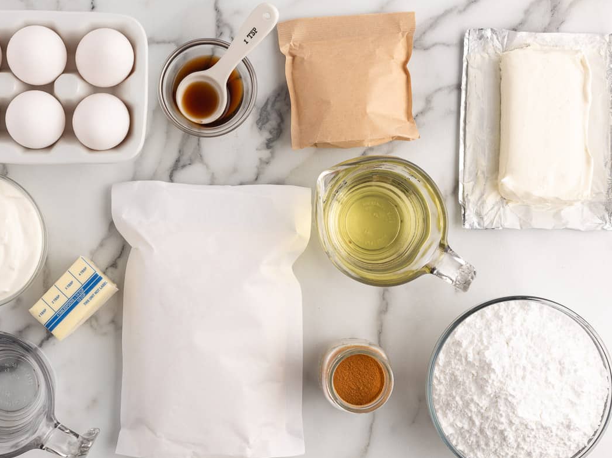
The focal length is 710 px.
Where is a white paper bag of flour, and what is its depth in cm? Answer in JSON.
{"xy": [212, 320], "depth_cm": 53.4}
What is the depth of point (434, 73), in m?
0.56
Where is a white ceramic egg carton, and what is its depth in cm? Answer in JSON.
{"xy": [59, 87], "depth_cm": 51.3}
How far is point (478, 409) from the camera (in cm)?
51.2
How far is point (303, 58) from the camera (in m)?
0.55
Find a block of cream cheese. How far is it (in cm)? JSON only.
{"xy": [545, 126], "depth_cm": 53.2}
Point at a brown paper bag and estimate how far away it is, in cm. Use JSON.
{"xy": [349, 79], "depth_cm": 53.4}
